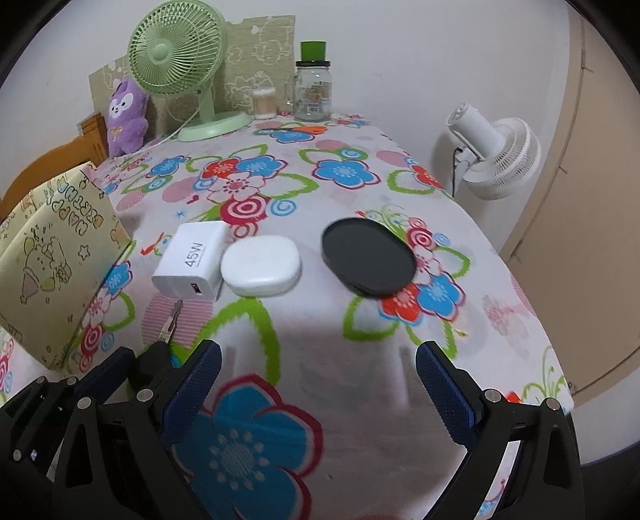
(1) Compute the depth of the spot at [394, 182] in camera coordinates. In cm, please. Tell me briefly.
Solution: About 27.1 centimetres from the camera.
(2) Would the spot at [209, 80] be farther from the viewpoint than the spot at [380, 409]?
Solution: yes
(3) What's the z-distance of the spot at [171, 260] from the camera (cm)? Tell me briefly.
Solution: It's about 14.8 centimetres away.
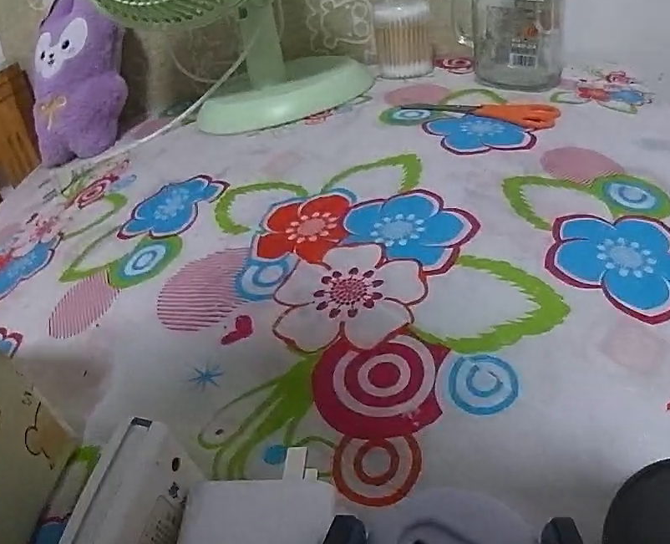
(4) Compute the depth of the spot at [81, 435] in camera coordinates. In cm, please. Tell me briefly.
Solution: About 20.0 centimetres from the camera.
(5) Would the spot at [347, 33] be farther from the viewpoint than the spot at [50, 523]?
Solution: yes
(6) What's the z-distance of the spot at [591, 409] from the camera (cm)? Tell me briefly.
Solution: It's about 15.5 centimetres away.
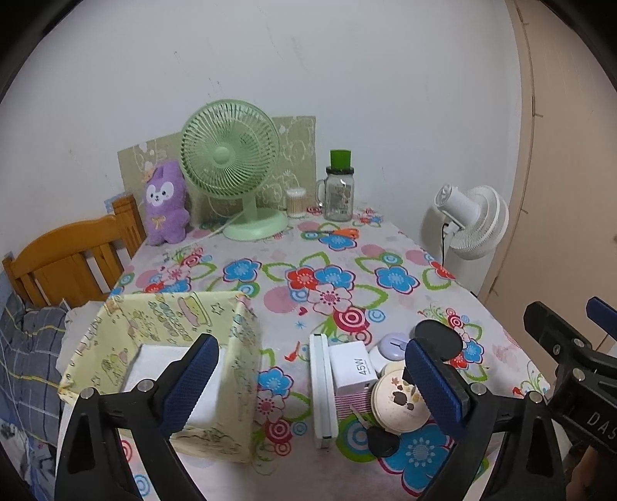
(7) Compute the depth of the spot at [146, 211] in camera coordinates. In cm, please. Tell me briefly.
Solution: About 51.7 centimetres from the camera.
(8) Would the spot at [343, 216] be farther from the viewpoint than the spot at [235, 271]?
Solution: yes
(9) What's the z-distance of the spot at [375, 236] from the camera (cm)? Tell me briefly.
Solution: It's about 55.1 centimetres away.
